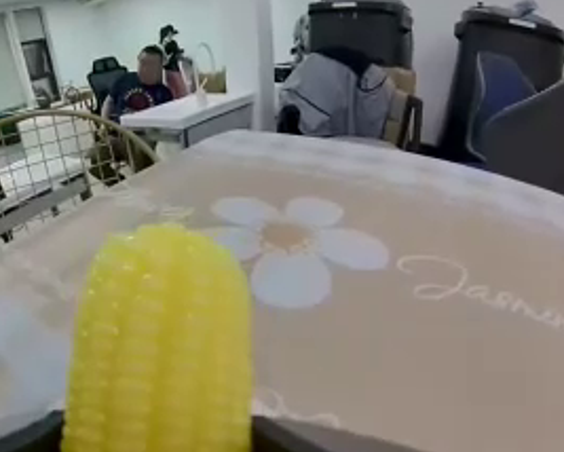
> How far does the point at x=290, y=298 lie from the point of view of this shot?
roughly 0.226 m
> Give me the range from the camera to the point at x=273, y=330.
roughly 0.198 m
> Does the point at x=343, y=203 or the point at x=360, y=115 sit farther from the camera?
the point at x=360, y=115
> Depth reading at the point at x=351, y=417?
roughly 0.153 m
